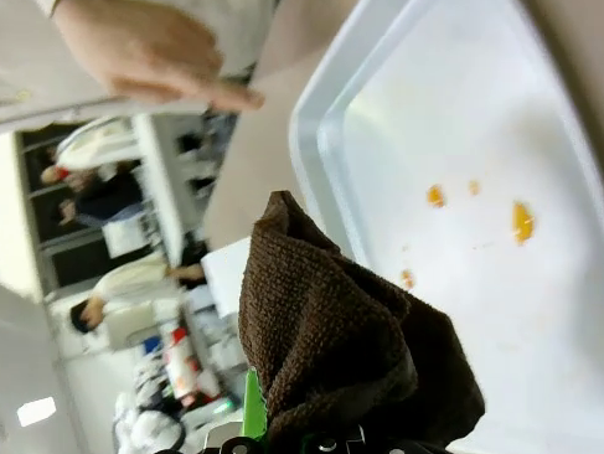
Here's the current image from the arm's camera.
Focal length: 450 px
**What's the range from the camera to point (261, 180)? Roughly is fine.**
66 centimeters

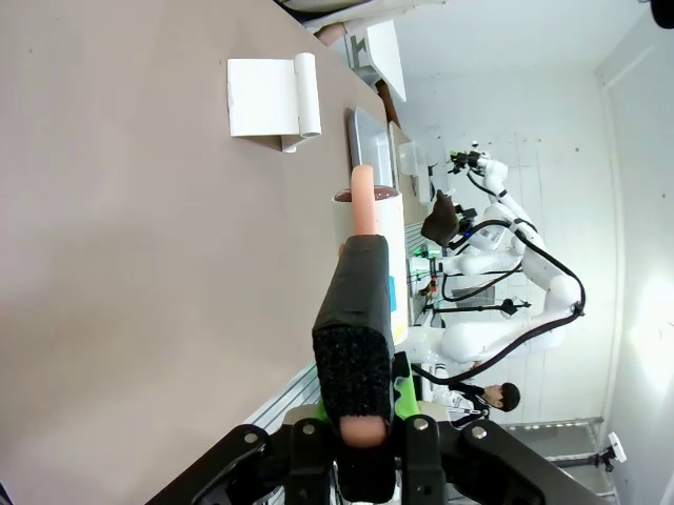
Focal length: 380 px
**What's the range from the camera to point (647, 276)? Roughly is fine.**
274 centimeters

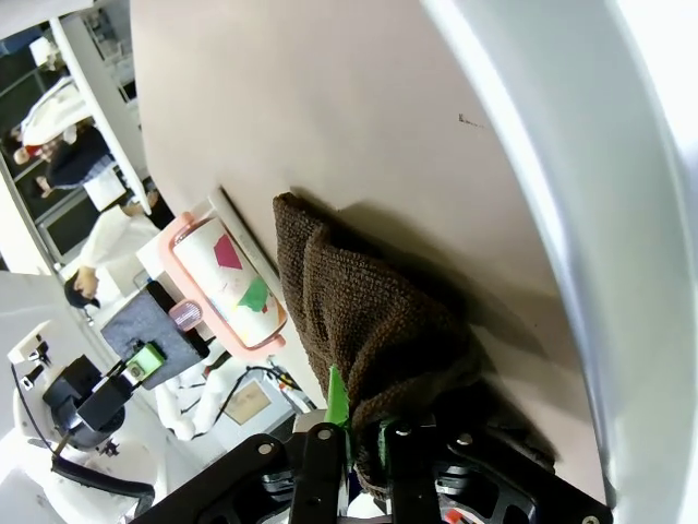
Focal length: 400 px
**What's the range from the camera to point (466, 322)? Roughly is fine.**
14 centimeters

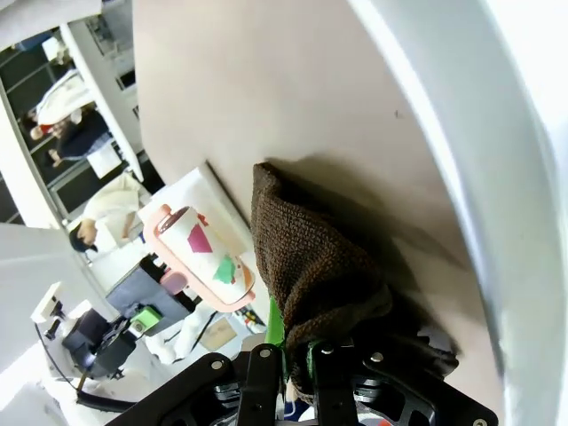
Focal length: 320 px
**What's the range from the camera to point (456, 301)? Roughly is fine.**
13 centimeters

